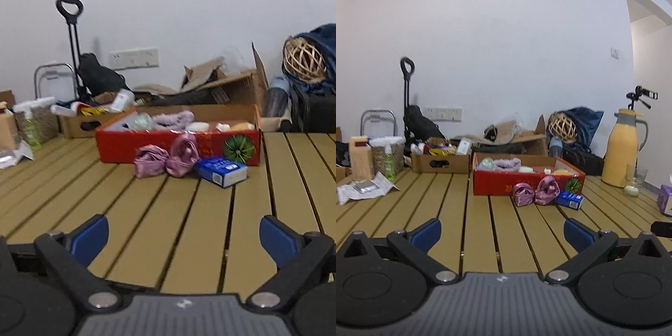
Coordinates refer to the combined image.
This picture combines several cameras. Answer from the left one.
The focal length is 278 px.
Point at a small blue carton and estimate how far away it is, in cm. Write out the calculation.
Position in the image: (222, 171)
Edges: (196, 164), (244, 179)
Span in the image = √((244 − 196)² + (179 − 164)²) = 50 px
Real span ≈ 8.4 cm
Distance from the camera = focal length × real span ÷ span in the image = 278 × 8.4 ÷ 50 = 46.7 cm
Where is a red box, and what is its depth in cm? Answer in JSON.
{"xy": [163, 145], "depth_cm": 50.9}
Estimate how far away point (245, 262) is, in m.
0.271
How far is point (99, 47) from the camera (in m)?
1.269
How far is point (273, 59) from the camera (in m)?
1.128
